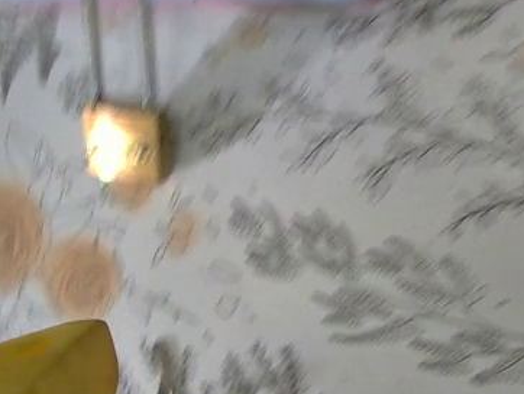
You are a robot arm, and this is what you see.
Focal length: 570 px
**In the photo, does the tiny brass-yellow padlock at (122, 142) appear to the left of the hand? Yes or no?**
yes

**In the direction the fingers point, how far is the tiny brass-yellow padlock at (122, 142) ahead of the jaws, in m? Tell me briefly.**
Something like 0.102 meters.

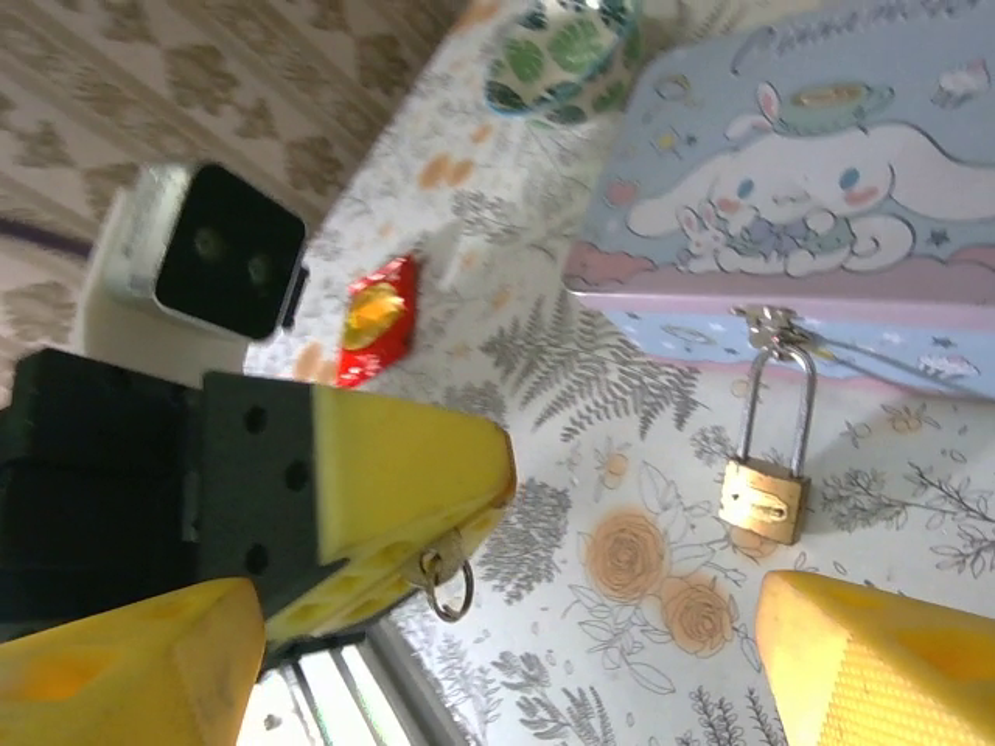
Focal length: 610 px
**In the photo, does the pale blue tin box at (809, 173) appear to the left of the hand? Yes or no?**
no

**In the direction the fingers point, how far is the pale blue tin box at (809, 173) ahead of the jaws, in m? Tell me briefly.**
Something like 0.145 meters.

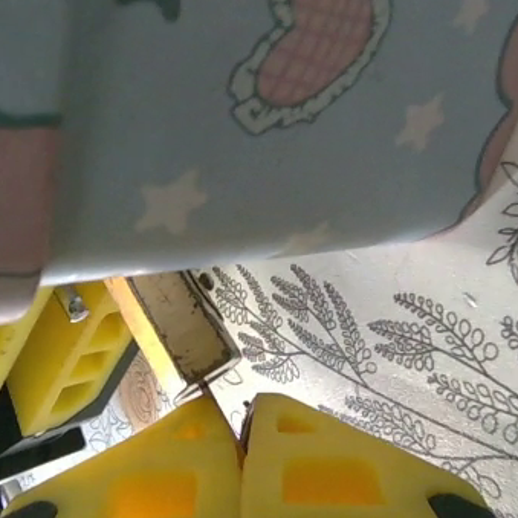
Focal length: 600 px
**In the photo, does the padlock at (176, 329) appear to the left of the hand? Yes or no?**
yes

**In the direction the fingers point, how far is the padlock at (176, 329) ahead of the jaws, in m? Tell me briefly.**
Something like 0.012 meters.

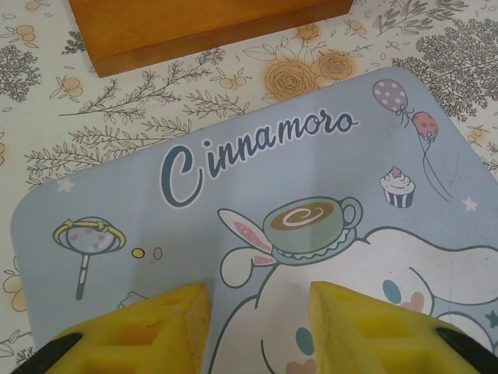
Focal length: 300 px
**In the photo, does the pale blue tin box at (117, 202) appear to the left of the hand? Yes or no?**
yes

**In the direction the fingers point, how far is the pale blue tin box at (117, 202) ahead of the jaws, in m? Tell me briefly.**
Something like 0.078 meters.

